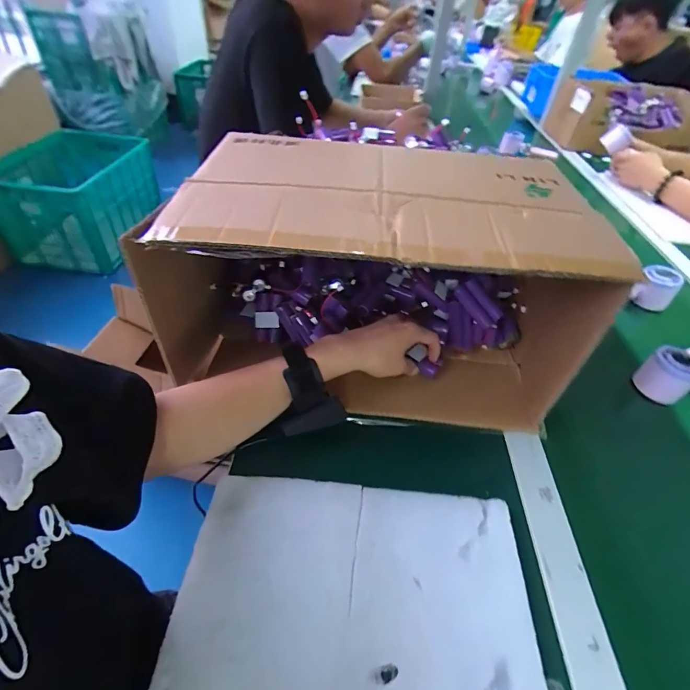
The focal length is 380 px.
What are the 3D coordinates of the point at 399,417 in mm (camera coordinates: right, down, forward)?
(64, 85, 449)

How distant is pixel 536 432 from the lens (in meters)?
0.444

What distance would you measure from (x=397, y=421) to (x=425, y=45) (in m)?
1.770

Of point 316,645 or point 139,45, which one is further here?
point 139,45

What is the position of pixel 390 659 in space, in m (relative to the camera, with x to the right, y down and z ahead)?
(0.034, 0.234, 0.286)

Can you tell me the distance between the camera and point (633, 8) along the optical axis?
1.545 meters

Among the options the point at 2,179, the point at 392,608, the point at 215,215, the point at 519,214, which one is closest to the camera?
the point at 392,608

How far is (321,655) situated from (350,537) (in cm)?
8.5

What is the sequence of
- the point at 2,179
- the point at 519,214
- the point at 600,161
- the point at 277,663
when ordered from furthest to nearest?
1. the point at 2,179
2. the point at 600,161
3. the point at 519,214
4. the point at 277,663

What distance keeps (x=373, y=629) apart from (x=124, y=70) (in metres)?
2.841

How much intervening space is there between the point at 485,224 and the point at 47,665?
44.1 centimetres

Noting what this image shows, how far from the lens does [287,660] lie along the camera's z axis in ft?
0.922

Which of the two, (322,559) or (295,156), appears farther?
(295,156)

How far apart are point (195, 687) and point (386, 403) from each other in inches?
11.57

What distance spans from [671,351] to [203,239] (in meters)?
0.567

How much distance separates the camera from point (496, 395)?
48.1cm

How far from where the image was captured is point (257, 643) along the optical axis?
28.8 cm

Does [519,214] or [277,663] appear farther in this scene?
[519,214]

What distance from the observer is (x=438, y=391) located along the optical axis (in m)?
0.473

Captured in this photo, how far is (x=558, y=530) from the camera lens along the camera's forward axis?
0.372 m

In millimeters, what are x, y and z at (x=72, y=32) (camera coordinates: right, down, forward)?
(-1399, -1603, 1970)

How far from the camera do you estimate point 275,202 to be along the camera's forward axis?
0.389m

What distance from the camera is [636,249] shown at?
3.344 feet
